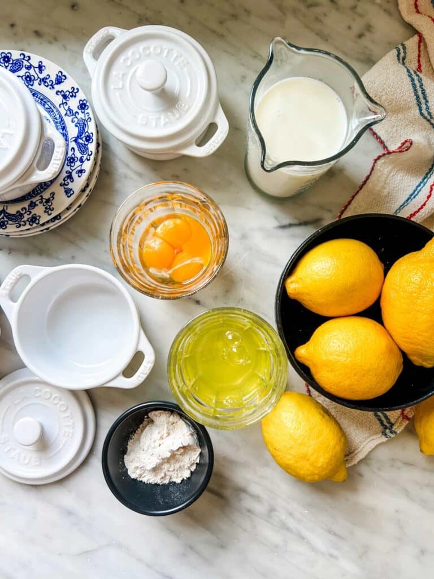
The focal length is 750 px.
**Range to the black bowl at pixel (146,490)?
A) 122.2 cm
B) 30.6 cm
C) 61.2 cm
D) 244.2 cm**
C

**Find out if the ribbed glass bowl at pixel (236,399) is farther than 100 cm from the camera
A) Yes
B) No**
B

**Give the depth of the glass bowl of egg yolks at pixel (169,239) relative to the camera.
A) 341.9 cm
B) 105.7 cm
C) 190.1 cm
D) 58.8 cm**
D

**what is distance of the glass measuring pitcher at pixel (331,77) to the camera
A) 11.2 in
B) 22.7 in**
B

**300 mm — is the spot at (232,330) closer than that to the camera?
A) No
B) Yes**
A

